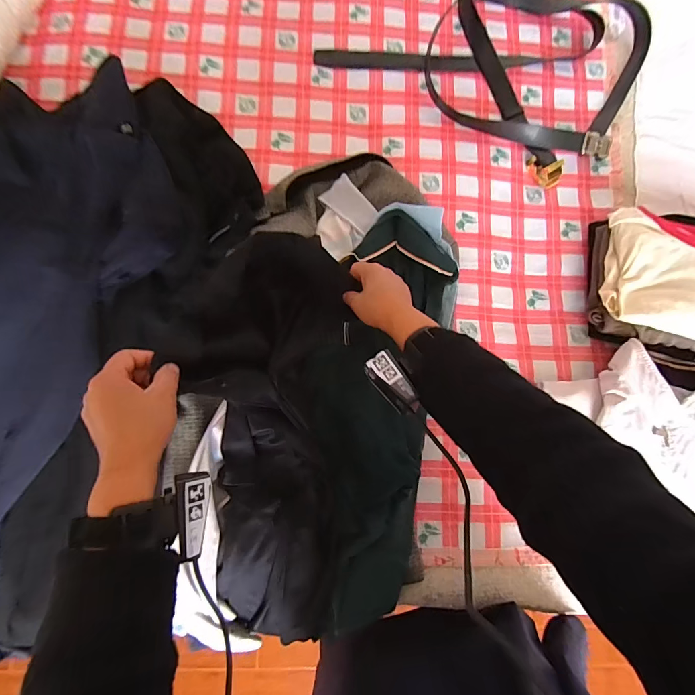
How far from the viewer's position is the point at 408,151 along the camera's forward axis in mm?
679

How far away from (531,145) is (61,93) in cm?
83.0

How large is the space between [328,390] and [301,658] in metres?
0.895

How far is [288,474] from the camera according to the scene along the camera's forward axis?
52.3 cm

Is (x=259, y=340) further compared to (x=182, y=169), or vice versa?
(x=182, y=169)

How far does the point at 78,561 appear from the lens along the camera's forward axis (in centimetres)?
26.8

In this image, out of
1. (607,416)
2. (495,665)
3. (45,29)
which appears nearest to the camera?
(495,665)

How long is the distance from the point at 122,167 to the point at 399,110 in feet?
1.541

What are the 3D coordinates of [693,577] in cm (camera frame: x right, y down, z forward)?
(18.2, 12.1, 19.2)

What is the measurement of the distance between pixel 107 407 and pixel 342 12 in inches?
31.58

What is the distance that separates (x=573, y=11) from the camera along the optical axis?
0.740 metres

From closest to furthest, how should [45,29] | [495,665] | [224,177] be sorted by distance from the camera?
[495,665], [224,177], [45,29]

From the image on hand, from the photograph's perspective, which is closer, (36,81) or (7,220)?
(7,220)

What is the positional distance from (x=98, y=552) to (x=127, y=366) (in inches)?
5.87

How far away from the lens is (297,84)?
0.690 meters

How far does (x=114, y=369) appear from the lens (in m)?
0.329

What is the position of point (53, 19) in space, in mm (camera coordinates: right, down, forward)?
(-506, -565, 675)

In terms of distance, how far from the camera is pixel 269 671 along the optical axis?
97.0 cm

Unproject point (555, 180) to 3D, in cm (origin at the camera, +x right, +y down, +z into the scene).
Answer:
(38.6, -30.8, 69.8)

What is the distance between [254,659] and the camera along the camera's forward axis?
38.42 inches

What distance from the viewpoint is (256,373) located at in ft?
1.484

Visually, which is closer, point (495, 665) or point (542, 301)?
point (495, 665)

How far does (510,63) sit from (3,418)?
3.269 feet
